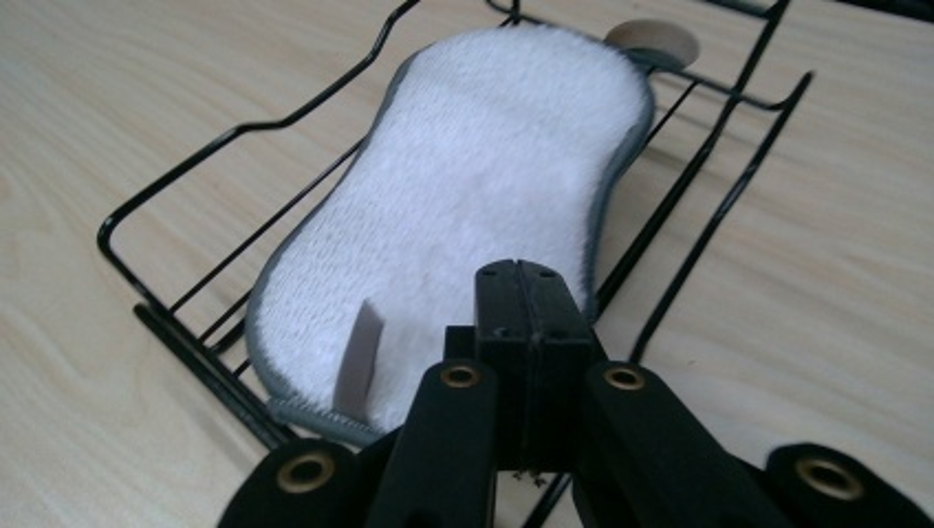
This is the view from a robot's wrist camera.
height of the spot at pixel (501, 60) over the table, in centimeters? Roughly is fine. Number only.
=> 5
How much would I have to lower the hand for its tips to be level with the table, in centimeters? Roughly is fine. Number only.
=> 6
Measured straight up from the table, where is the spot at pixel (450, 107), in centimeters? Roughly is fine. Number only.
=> 5
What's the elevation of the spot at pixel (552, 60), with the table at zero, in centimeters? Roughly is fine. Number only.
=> 5
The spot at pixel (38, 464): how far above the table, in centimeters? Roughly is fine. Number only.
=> 0
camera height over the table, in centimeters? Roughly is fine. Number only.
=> 16
